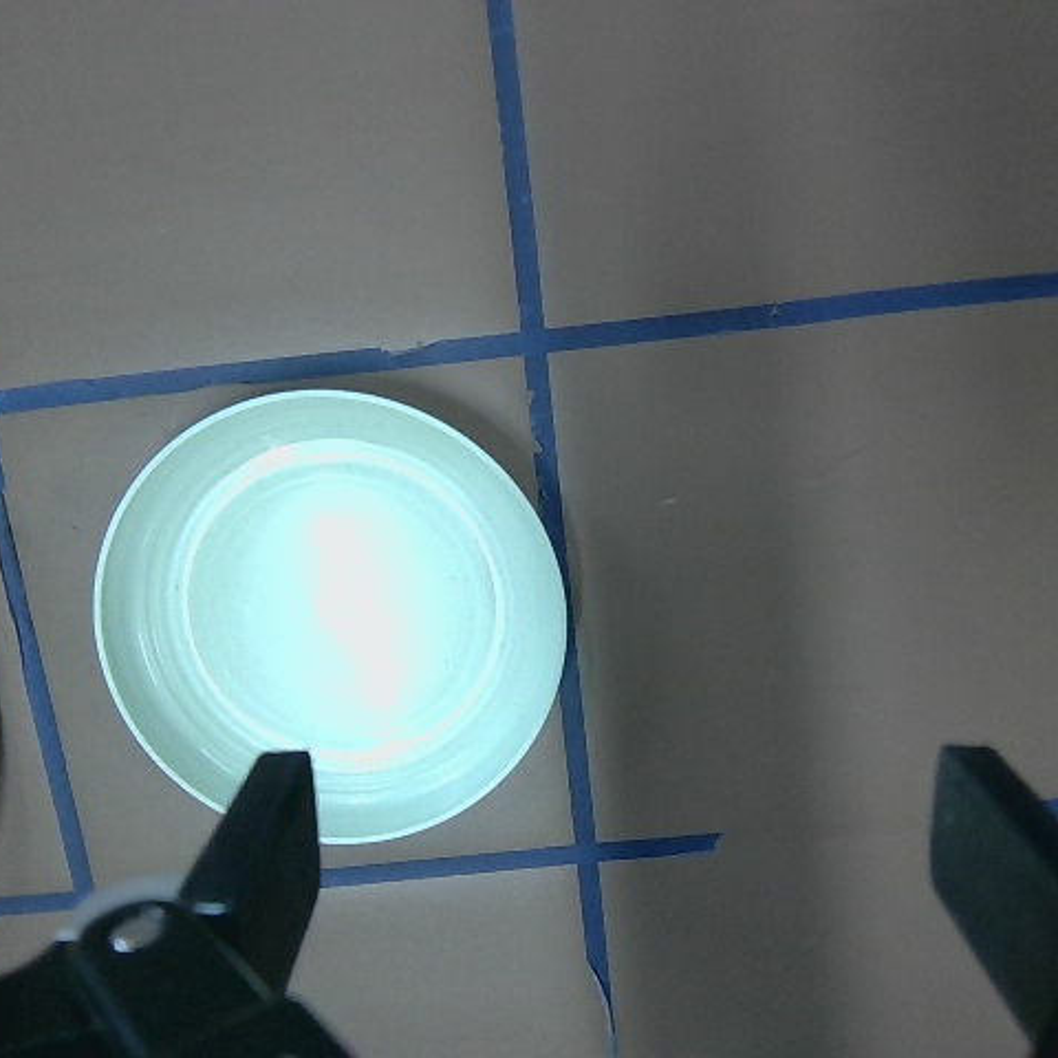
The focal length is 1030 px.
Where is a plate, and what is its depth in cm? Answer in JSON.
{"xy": [327, 578], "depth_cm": 44.6}
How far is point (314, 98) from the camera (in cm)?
40.7
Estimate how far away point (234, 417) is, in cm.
41.7
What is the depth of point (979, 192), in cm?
41.3
